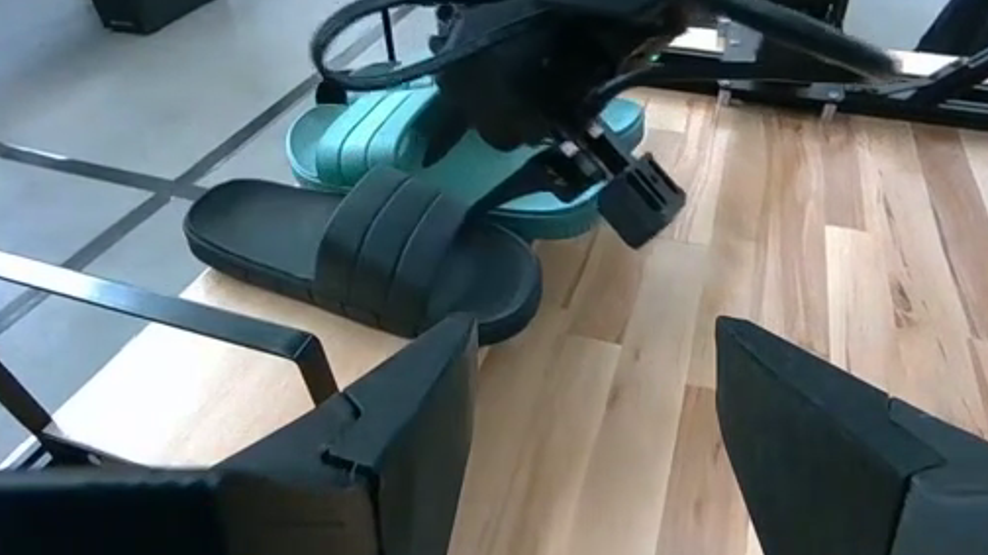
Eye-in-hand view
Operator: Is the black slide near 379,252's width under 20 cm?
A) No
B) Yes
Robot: B)
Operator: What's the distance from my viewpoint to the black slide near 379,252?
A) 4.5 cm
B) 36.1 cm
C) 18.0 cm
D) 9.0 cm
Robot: B)
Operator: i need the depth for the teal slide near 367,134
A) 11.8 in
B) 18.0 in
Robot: B)
